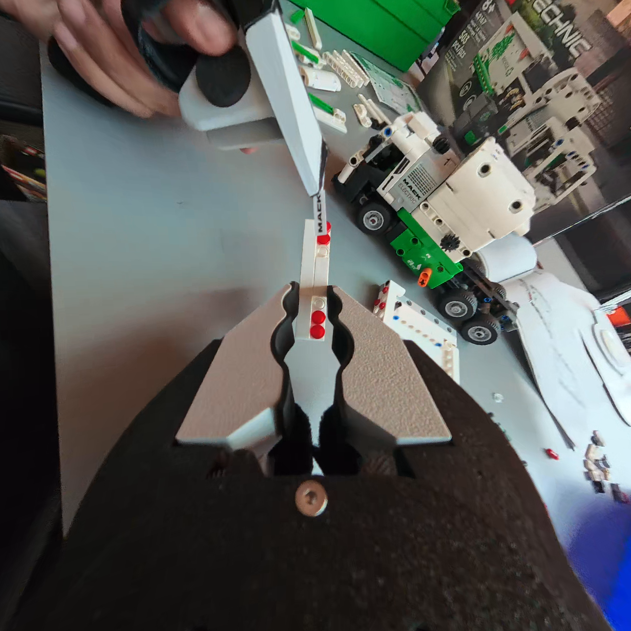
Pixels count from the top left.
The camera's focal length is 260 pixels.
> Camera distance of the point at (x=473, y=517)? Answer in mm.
47
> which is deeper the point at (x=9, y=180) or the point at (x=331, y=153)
point at (x=9, y=180)
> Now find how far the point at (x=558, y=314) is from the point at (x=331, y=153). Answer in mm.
350
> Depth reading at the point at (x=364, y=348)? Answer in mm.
91
